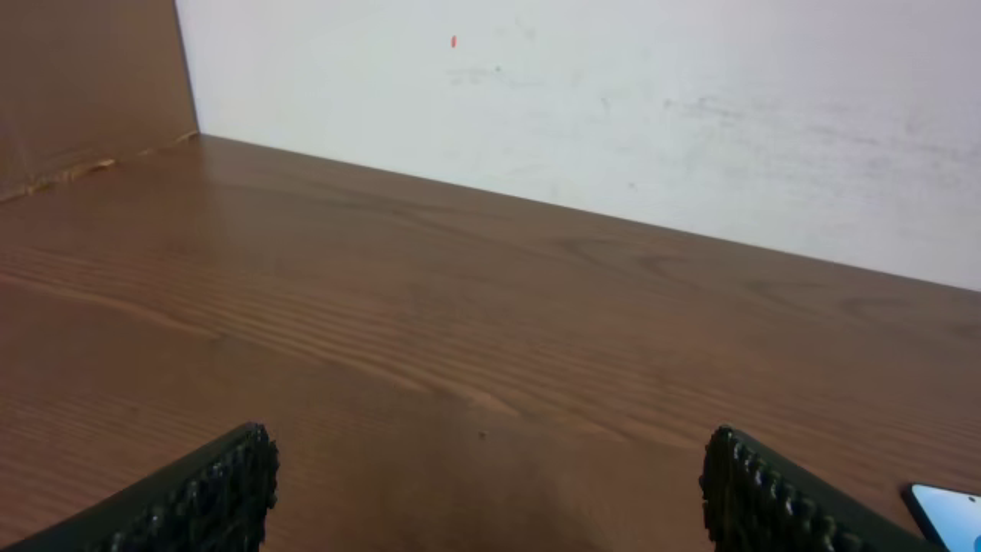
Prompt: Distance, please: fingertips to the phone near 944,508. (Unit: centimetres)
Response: 34.5 centimetres.

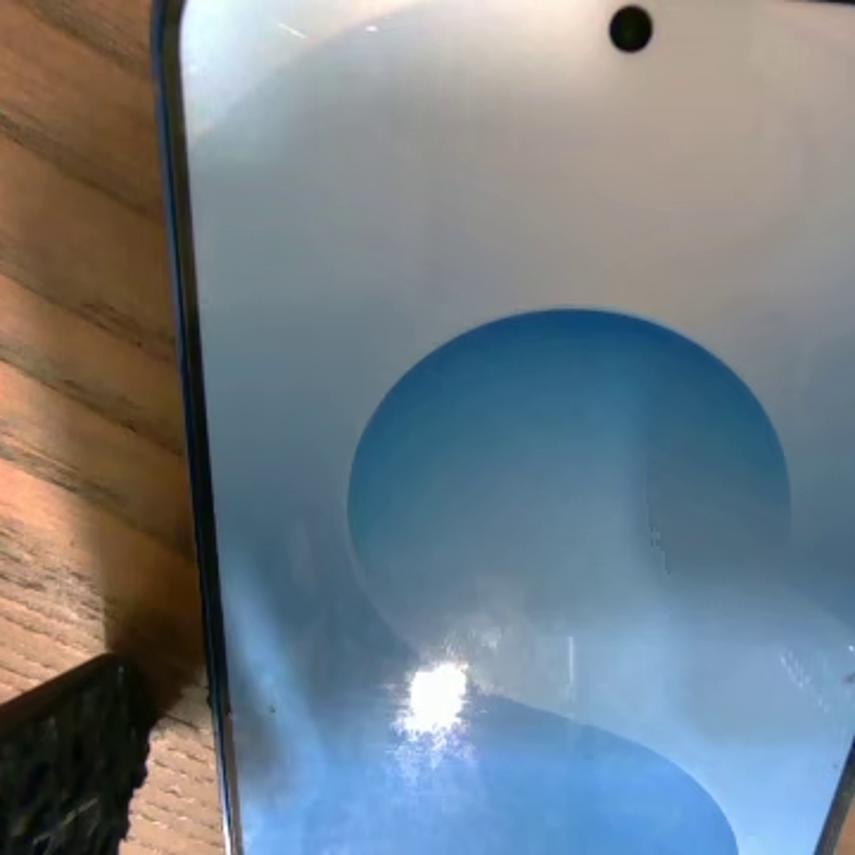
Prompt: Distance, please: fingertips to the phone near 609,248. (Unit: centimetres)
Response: 5.8 centimetres.

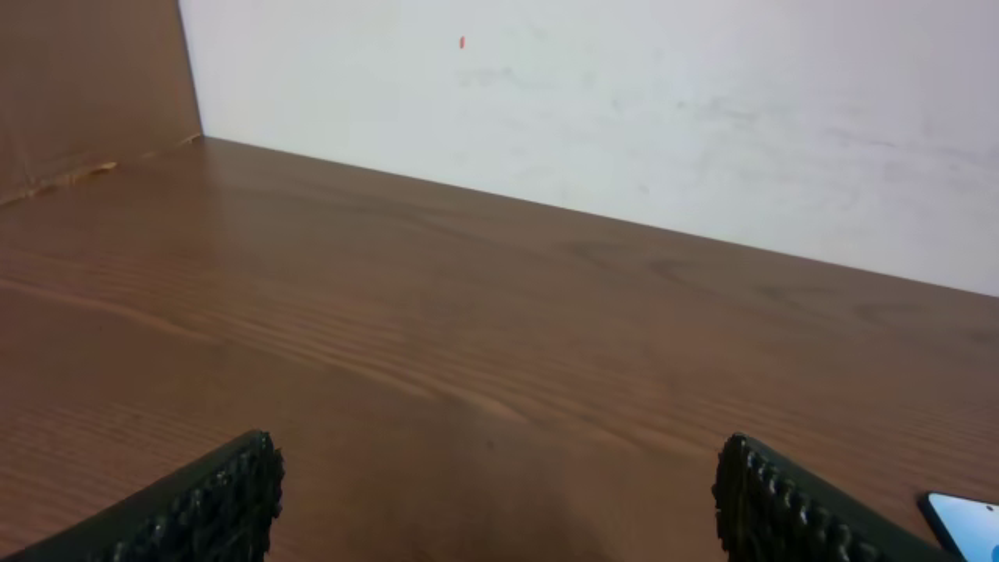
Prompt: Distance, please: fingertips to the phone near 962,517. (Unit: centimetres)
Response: 34.5 centimetres.

